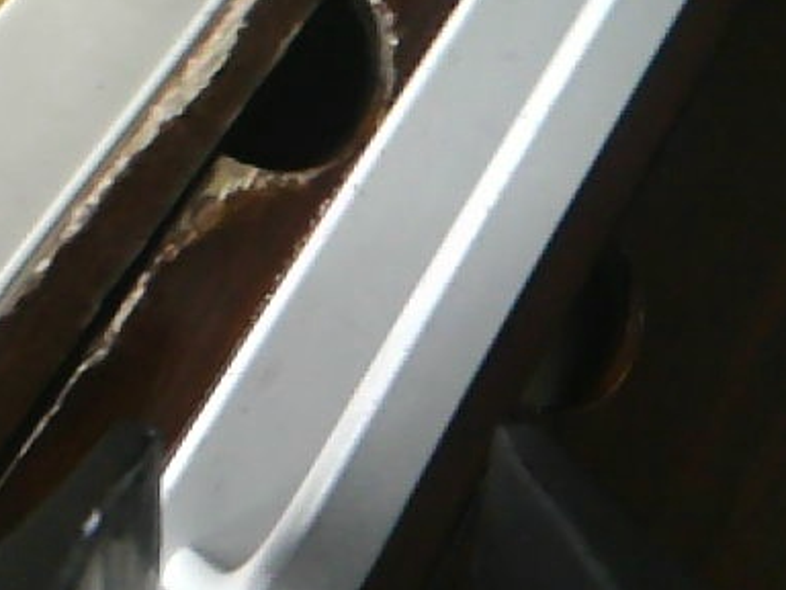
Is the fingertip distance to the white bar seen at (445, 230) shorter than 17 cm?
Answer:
Yes.
